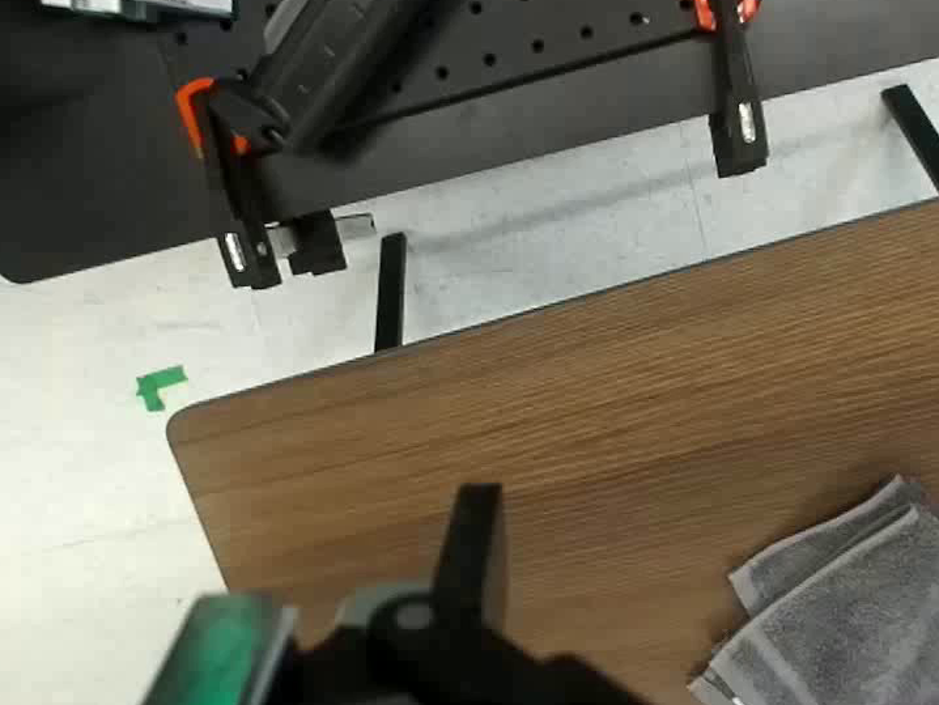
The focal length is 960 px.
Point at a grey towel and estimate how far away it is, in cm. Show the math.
Pixel: (790, 561)
Edges: (738, 596), (912, 480)
Size in the image = sqrt((912 - 738)**2 + (596 - 480)**2) = 209 px
Physical size ~ 13.2 cm
Depth = focal length * physical size / size in the image = 960 * 13.2 / 209 = 60.6 cm
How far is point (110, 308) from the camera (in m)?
1.30
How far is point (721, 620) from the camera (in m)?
0.63
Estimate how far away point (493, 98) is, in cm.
56.6
